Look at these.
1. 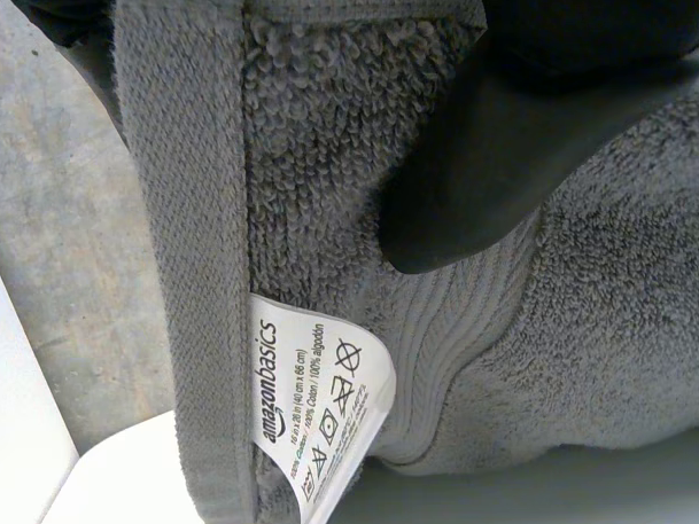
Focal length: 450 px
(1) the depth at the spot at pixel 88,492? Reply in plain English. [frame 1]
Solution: Looks like 0.427 m.
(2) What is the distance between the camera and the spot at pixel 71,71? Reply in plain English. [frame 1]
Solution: Looks like 0.537 m.
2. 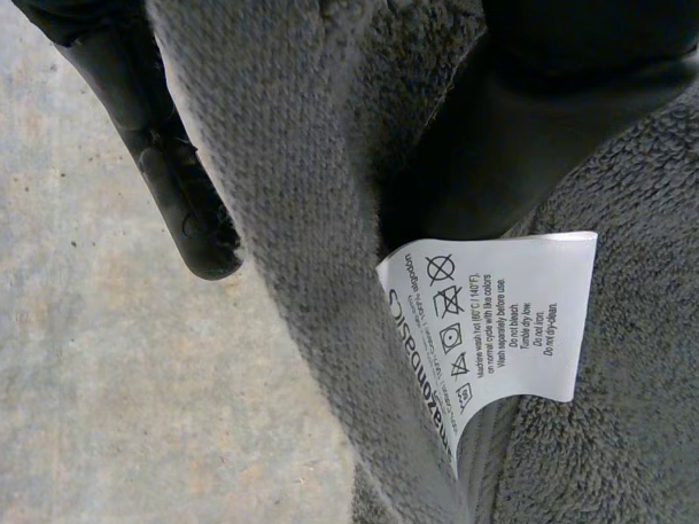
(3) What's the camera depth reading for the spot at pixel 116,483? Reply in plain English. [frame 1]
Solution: Close to 0.428 m.
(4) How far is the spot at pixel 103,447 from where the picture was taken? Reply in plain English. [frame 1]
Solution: It's roughly 0.526 m from the lens.
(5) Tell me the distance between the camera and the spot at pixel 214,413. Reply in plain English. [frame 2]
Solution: It's 0.592 m away.
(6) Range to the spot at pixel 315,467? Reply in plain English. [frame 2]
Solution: It's about 0.623 m away.
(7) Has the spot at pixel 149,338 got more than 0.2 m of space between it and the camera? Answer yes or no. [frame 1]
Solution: yes
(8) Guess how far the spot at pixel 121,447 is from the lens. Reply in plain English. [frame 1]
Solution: It's about 0.510 m away.
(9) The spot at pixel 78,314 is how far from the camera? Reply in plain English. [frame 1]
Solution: I'd say 0.550 m.
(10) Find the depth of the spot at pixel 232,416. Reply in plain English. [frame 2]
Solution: Close to 0.599 m.
